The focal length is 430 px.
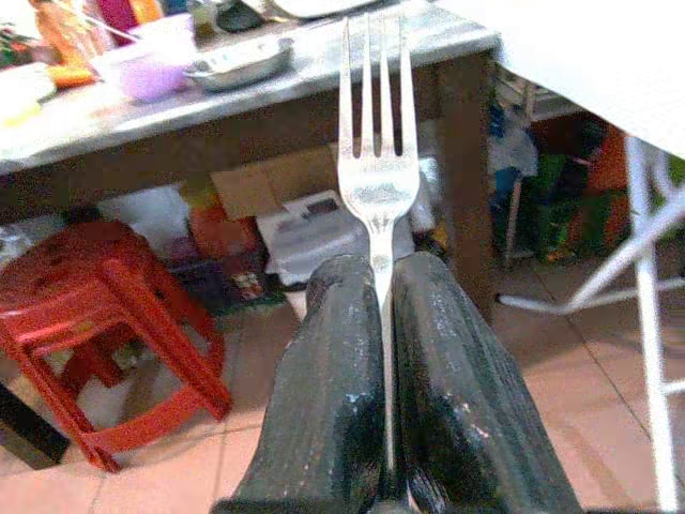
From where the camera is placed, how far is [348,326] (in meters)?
0.068

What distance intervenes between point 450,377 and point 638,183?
763 millimetres

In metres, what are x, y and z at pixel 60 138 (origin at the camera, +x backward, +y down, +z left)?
(-0.554, -0.140, 0.357)

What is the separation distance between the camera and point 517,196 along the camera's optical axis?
41.30 inches

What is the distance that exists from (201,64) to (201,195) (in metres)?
0.602

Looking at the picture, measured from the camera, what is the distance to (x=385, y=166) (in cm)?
11.8

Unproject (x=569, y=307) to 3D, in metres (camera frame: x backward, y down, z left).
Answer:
(-0.879, 0.119, -0.465)

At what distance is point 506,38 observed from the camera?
1.620 ft

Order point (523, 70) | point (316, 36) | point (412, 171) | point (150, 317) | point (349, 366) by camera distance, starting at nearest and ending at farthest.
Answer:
point (349, 366) < point (412, 171) < point (523, 70) < point (316, 36) < point (150, 317)

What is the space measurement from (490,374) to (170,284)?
1065 millimetres

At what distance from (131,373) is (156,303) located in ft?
1.571

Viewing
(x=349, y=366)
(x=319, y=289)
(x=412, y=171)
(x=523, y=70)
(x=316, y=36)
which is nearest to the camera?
(x=349, y=366)

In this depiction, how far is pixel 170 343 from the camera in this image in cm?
90.2

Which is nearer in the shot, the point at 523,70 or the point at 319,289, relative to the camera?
the point at 319,289

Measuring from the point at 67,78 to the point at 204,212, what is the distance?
439 millimetres

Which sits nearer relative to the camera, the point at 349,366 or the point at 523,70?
the point at 349,366

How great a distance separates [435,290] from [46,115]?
85.5 cm

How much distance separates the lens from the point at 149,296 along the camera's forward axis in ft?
2.821

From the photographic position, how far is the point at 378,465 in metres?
0.067

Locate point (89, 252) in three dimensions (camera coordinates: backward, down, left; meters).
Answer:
(-0.862, 0.006, 0.498)

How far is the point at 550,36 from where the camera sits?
0.426 m

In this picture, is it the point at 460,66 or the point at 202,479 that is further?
the point at 202,479

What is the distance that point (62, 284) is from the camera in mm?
803
